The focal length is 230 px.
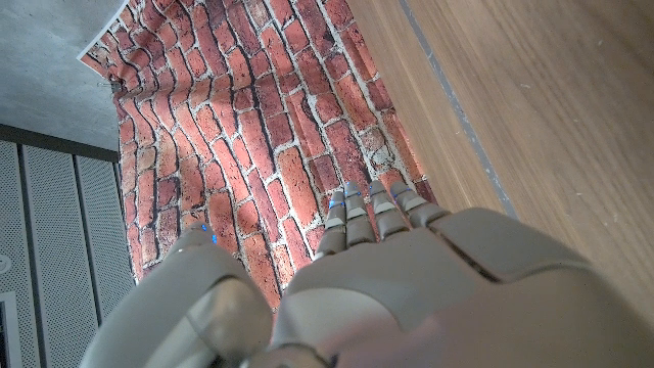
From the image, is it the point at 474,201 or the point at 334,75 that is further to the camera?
the point at 334,75

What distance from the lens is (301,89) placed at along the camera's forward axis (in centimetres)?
61.5

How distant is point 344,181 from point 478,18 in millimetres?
363

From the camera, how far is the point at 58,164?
3.682ft

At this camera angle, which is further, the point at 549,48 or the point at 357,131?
the point at 357,131

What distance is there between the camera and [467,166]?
0.310 m

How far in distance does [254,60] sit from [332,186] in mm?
492

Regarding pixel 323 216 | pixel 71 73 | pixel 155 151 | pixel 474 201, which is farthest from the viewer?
pixel 71 73

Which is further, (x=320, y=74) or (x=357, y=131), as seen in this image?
(x=320, y=74)

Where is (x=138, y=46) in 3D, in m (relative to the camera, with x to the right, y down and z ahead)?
(-0.650, -0.466, 0.805)

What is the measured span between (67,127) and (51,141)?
113mm

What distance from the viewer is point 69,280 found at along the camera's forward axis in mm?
1013

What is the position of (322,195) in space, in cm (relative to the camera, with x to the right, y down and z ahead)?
(0.1, 1.2, 52.2)

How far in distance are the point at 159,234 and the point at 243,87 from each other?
1.451 ft

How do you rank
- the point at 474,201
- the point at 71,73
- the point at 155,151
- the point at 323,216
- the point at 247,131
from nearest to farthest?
the point at 474,201, the point at 323,216, the point at 247,131, the point at 155,151, the point at 71,73

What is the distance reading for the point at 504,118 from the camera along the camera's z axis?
207mm

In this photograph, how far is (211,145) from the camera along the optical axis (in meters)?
0.670

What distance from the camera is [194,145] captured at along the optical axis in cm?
70.6

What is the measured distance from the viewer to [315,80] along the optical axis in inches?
24.71

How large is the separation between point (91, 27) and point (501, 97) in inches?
47.83

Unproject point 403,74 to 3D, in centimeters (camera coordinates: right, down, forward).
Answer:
(14.8, -19.4, 41.4)

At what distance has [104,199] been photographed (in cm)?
123.5

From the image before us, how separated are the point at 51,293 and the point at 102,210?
0.398 meters
